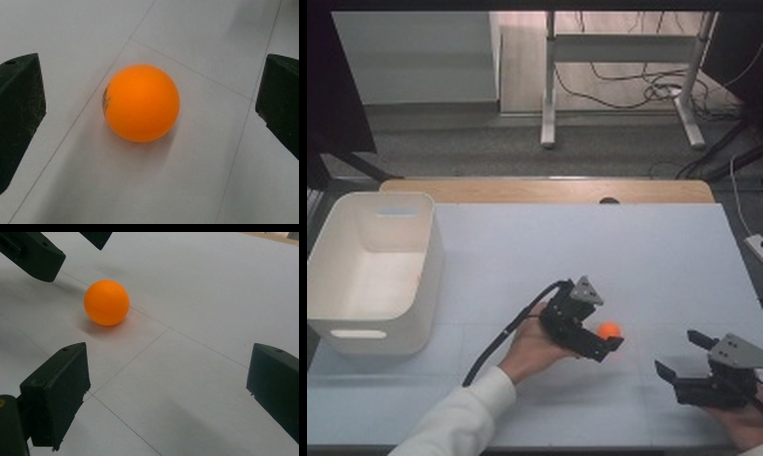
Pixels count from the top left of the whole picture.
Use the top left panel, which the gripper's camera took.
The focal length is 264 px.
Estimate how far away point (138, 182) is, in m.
0.14
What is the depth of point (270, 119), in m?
0.09
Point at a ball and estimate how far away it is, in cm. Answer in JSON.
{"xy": [141, 103], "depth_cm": 12.1}
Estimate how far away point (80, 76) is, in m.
0.16
